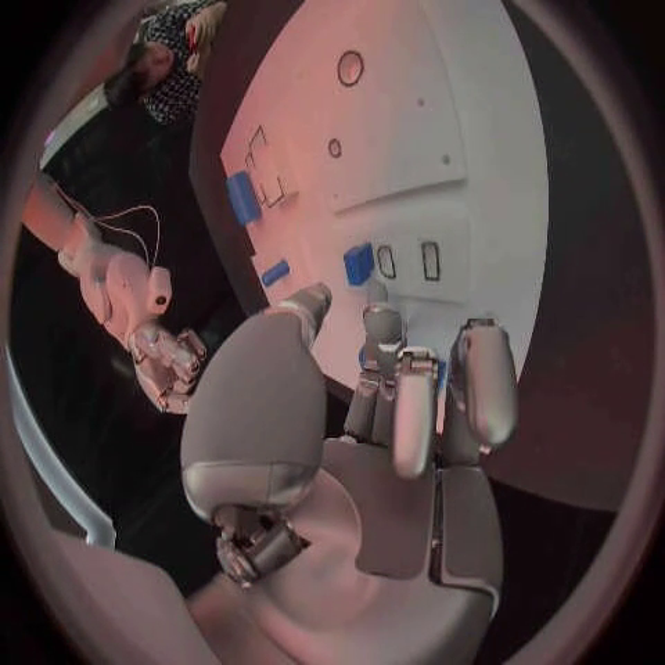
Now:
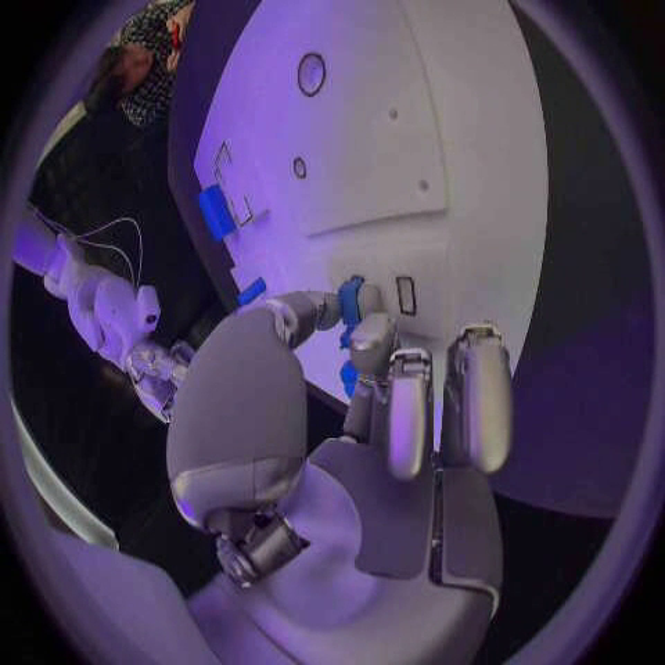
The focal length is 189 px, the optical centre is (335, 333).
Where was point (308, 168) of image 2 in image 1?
[342, 148]
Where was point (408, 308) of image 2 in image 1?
[431, 274]
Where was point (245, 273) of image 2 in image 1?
[267, 258]
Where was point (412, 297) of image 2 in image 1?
[436, 262]
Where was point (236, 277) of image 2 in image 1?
[257, 264]
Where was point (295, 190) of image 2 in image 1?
[328, 168]
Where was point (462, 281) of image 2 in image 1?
[480, 246]
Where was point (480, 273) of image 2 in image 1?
[496, 237]
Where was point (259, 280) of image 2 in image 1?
[282, 262]
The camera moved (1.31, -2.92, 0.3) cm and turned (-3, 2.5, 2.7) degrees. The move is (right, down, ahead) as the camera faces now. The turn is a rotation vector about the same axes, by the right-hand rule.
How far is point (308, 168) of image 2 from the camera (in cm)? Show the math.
Match in image 1: (342, 148)
Lens distortion: too large to triangulate
Estimated depth ≈ 10.7 cm
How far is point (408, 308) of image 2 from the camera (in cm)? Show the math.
Match in image 1: (431, 274)
Lens distortion: too large to triangulate
Estimated depth ≈ 12.0 cm
